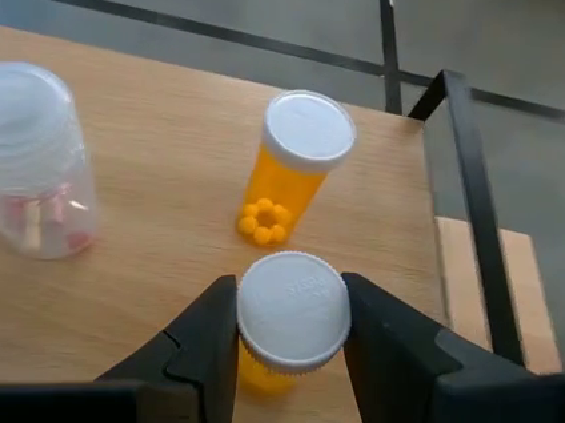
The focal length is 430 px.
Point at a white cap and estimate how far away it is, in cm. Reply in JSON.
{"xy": [293, 318], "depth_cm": 9.0}
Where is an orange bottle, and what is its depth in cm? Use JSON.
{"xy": [309, 125], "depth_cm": 12.2}
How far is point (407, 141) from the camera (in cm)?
21.3
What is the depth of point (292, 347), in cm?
8.7
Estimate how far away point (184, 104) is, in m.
0.204
